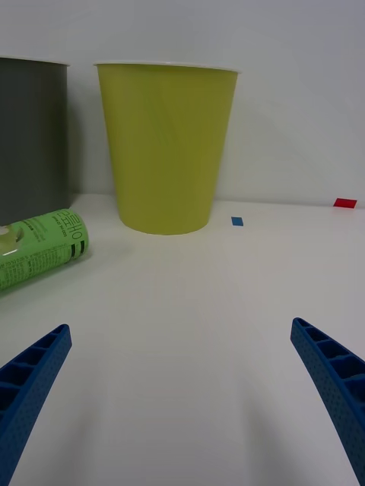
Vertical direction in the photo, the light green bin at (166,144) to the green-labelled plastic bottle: down.
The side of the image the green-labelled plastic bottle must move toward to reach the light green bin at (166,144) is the right.
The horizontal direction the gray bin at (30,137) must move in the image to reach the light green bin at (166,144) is right.
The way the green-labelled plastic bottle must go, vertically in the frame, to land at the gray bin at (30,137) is up.
